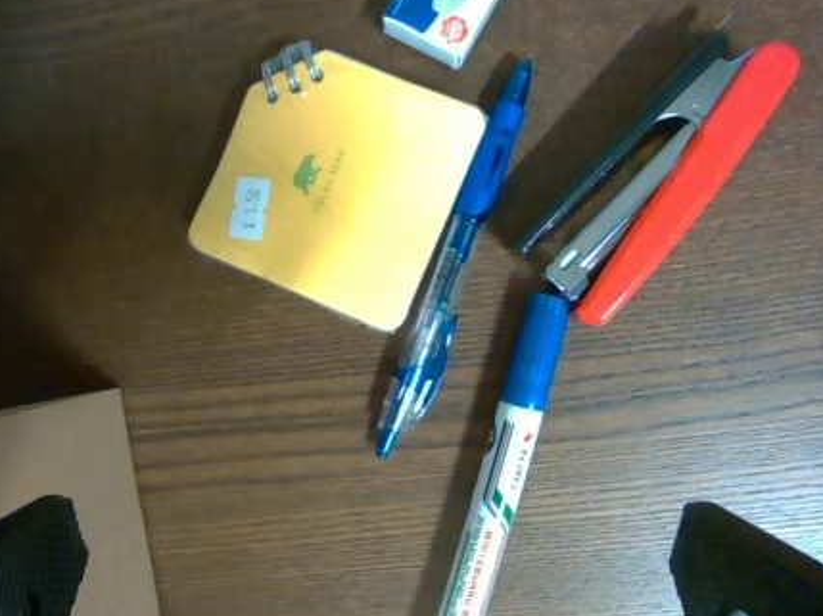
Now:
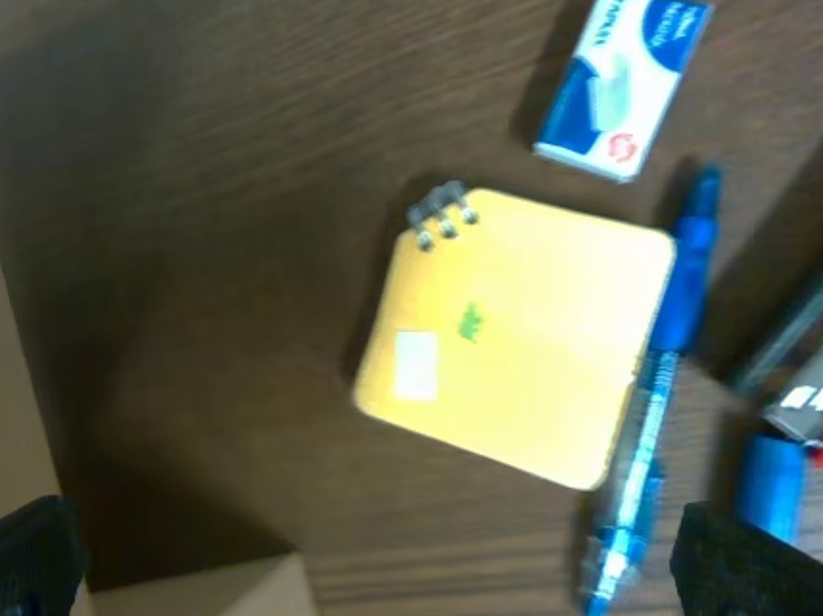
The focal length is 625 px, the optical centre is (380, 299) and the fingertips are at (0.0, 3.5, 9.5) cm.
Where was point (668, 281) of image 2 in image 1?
[477, 150]
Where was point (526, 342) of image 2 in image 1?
[353, 195]
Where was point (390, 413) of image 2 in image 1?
[220, 251]
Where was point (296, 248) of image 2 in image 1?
[150, 94]
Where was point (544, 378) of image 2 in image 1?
[365, 229]
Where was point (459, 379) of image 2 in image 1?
[289, 224]
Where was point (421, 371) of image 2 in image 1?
[255, 214]
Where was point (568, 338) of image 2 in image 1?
[389, 194]
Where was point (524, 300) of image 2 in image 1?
[355, 157]
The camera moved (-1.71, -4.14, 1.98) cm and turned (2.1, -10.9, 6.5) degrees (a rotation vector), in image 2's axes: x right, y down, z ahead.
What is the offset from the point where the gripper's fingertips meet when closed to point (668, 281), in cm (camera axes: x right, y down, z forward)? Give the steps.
Match in image 1: (477, 150)
Lens distortion: small
Without the rotation = (477, 150) rotated by (-2.1, 10.9, -6.5) degrees = (585, 150)
Shift in y = 150 - 281 = -131 px
Pixels from centre = 150 - 299 = -149 px
Depth = (focal length * move down - pixels from centre * move ahead) / shift = (625 * (-4.14) - (-149) * 1.98) / (-131) = (-2587.5 - (-295.02)) / (-131) = -2292.48 / (-131) = 17.5 cm
Right of the camera = (x - centre x) * depth / focal length = (668 - 380) * 17.5 / 625 = 8.1 cm
Down from the camera = (y - centre y) * depth / focal length = (281 - 299) * 17.5 / 625 = -0.5 cm
From the fingertips = (right, down, depth) - fingertips = (8.1, -0.5, 17.5) - (0.0, 3.5, 9.5) = (8.1, -4.0, 8.0) cm
Between the fingers? no
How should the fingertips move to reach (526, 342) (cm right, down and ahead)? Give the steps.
Match in image 1: (353, 195)
Lens distortion: small
Without the rotation = (353, 195) rotated by (-2.1, 10.9, -6.5) degrees = (462, 215)
Shift in y = 215 - 342 = -127 px
Pixels from centre = 215 - 299 = -84 px
Depth = (focal length * move down - pixels from centre * move ahead) / shift = (625 * (-4.14) - (-84) * 1.98) / (-127) = (-2587.5 - (-166.32)) / (-127) = -2421.18 / (-127) = 19.1 cm
Right of the camera = (x - centre x) * depth / focal length = (526 - 380) * 19.1 / 625 = 4.5 cm
Down from the camera = (y - centre y) * depth / focal length = (342 - 299) * 19.1 / 625 = 1.3 cm
From the fingertips = (right, down, depth) - fingertips = (4.5, 1.3, 19.1) - (0.0, 3.5, 9.5) = (4.5, -2.2, 9.6) cm
Between the fingers? no
